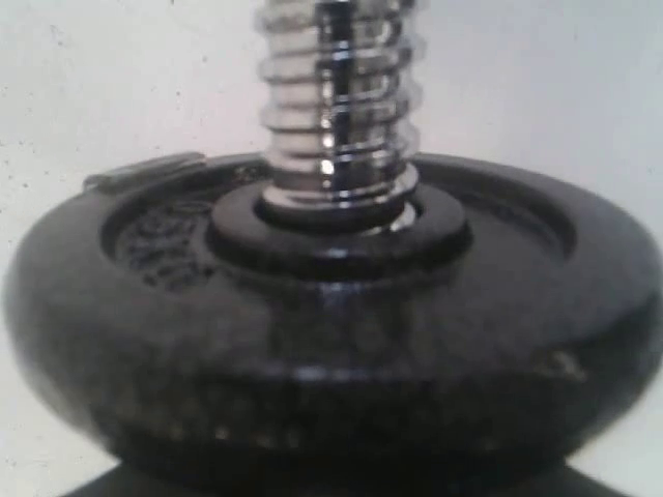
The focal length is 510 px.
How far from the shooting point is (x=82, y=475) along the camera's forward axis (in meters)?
0.18

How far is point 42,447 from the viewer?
17.8 cm

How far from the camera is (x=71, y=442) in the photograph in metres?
0.18

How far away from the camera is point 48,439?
0.583 feet

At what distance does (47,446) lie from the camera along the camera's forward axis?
178 millimetres

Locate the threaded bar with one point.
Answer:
(337, 103)
